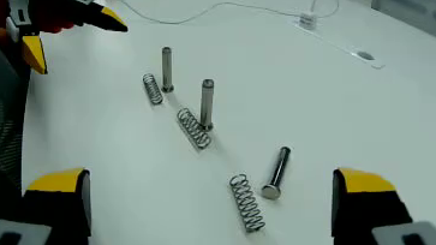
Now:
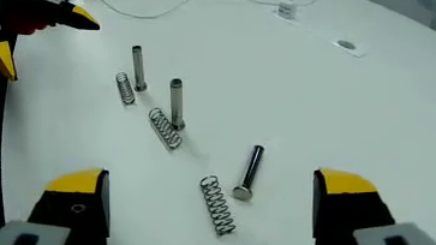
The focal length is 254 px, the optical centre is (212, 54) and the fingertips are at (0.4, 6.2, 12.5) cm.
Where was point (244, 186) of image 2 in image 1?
[273, 185]
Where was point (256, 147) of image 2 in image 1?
[283, 148]
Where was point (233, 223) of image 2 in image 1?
[262, 221]
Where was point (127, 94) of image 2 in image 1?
[155, 94]
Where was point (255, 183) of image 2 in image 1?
[283, 182]
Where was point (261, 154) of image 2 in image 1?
[288, 156]
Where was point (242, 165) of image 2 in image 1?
[269, 165]
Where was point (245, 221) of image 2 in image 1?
[273, 219]
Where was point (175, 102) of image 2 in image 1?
[206, 103]
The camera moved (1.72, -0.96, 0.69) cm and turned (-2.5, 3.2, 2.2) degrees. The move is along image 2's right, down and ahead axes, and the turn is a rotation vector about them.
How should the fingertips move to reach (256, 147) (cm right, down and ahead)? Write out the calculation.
Match in image 1: (283, 148)
Lens distortion: too large to triangulate
Depth ~ 23.0 cm
Right of the camera ~ 4.3 cm
Down from the camera ~ 8.9 cm
From the fingertips = (right, down, depth) - fingertips = (4.3, 8.9, 23.0) - (0.4, 6.2, 12.5) = (3.9, 2.7, 10.5) cm
Between the fingers? no
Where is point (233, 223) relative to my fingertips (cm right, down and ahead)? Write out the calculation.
Match in image 1: (262, 221)
Lens distortion: large, but it has little effect on this depth
With the camera's turn undone = (262, 221) rotated by (2.5, -3.2, -2.2) degrees = (252, 202)
Disparity in y = 202 - 223 = -21 px
Pixels from centre = 202 - 54 = 148 px
Depth = (focal length * move down - pixels from centre * move ahead) / disparity = (254 * (-0.96) - 148 * 0.69) / (-21) = (-243.84 - 102.12) / (-21) = -345.96 / (-21) = 16.5 cm
Right of the camera ~ 1.7 cm
Down from the camera ~ 13.1 cm
From the fingertips = (right, down, depth) - fingertips = (1.7, 13.1, 16.5) - (0.4, 6.2, 12.5) = (1.3, 6.9, 4.0) cm
Between the fingers? no
